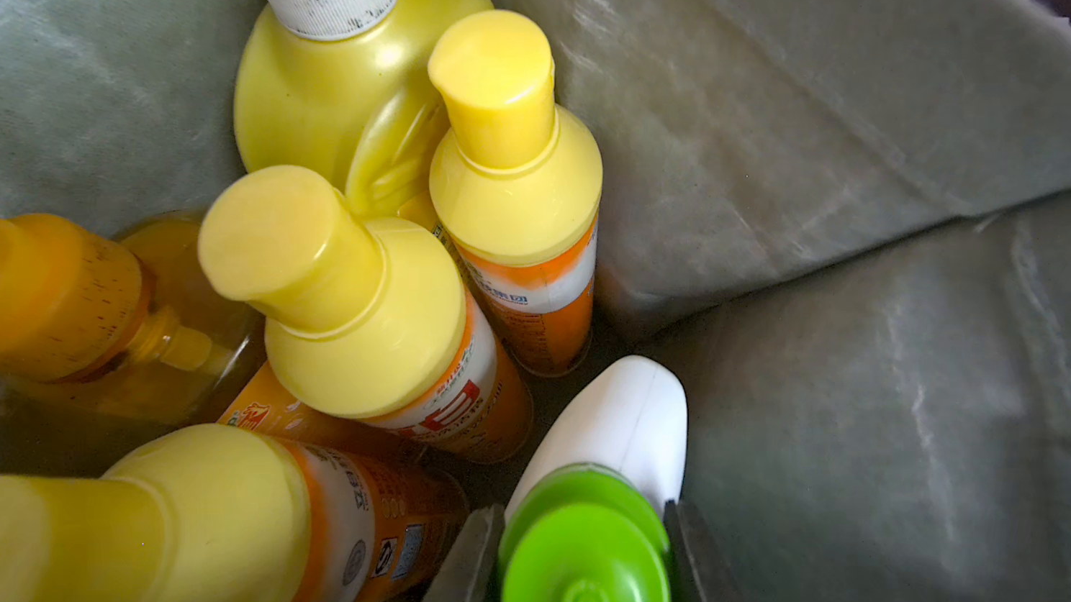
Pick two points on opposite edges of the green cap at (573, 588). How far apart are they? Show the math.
Real span: about 2.4 cm
Edges: (503, 590), (669, 586)
Apparent span = sqrt((669 - 503)^2 + (590 - 586)^2) = 166 px
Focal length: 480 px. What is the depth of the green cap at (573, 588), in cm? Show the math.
Distance from the camera = focal length * real span / apparent span = 480 * 2.4 / 166 = 6.9 cm
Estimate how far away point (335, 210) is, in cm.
9.7
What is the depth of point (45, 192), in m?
0.134
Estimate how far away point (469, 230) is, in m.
0.144
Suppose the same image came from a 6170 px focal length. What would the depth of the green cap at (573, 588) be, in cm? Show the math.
Distance from the camera = focal length * real span / apparent span = 6170 * 2.4 / 166 = 89.2 cm
